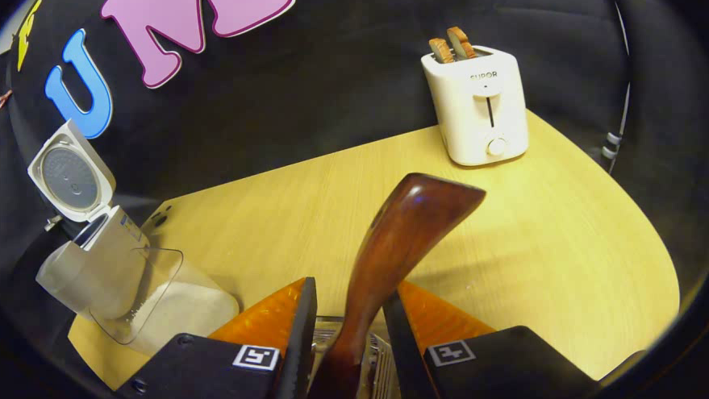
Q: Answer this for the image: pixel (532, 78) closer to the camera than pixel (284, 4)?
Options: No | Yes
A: No
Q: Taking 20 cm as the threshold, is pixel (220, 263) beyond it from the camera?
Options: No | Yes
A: Yes
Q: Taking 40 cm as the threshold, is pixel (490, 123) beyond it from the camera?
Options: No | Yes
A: No
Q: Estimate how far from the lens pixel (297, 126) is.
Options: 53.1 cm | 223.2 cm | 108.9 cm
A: 53.1 cm
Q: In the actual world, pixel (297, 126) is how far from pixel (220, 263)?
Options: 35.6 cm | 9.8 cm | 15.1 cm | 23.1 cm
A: 35.6 cm
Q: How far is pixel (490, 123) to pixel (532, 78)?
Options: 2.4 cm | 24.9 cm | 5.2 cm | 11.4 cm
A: 24.9 cm
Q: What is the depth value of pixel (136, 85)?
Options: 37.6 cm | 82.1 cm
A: 37.6 cm
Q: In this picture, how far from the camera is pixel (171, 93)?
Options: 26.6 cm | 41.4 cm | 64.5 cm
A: 41.4 cm
